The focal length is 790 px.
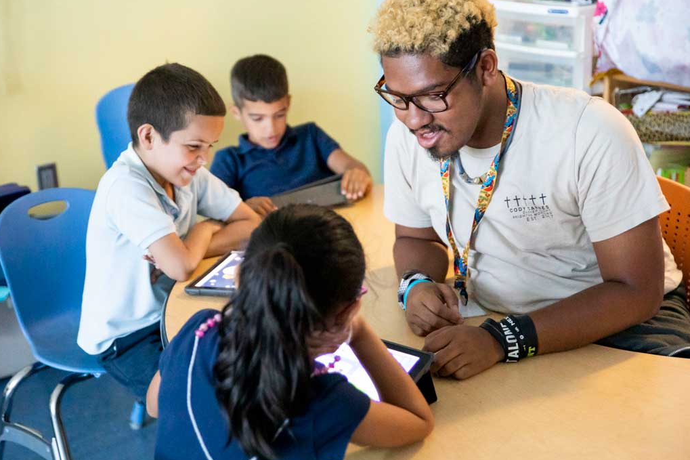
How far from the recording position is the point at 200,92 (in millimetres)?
1903

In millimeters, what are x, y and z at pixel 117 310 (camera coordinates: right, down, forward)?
(-536, 190, 1847)

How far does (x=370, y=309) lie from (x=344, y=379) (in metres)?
0.51

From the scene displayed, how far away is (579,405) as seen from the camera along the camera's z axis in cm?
123

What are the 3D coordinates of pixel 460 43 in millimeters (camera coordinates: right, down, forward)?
(207, -335, 1411)

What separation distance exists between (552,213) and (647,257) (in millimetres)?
184

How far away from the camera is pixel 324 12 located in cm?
345

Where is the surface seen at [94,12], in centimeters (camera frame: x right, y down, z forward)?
(-94, -82, 293)

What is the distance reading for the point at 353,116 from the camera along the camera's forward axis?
3.69 m

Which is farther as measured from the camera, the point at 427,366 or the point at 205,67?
the point at 205,67

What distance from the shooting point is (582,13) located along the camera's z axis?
2.68 metres

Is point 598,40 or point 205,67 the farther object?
point 205,67

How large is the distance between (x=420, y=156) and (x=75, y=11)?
1822 mm

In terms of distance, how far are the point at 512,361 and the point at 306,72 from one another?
2371mm

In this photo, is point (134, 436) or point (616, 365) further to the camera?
point (134, 436)

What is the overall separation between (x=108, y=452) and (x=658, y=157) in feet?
6.73

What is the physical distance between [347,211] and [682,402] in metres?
1.17

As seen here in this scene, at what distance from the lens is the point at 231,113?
3.03 metres

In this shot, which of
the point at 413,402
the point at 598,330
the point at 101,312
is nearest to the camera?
the point at 413,402

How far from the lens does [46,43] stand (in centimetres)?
285

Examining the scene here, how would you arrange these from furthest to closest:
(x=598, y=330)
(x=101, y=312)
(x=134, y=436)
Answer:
1. (x=134, y=436)
2. (x=101, y=312)
3. (x=598, y=330)

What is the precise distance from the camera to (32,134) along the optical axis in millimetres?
2892

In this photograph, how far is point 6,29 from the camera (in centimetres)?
276
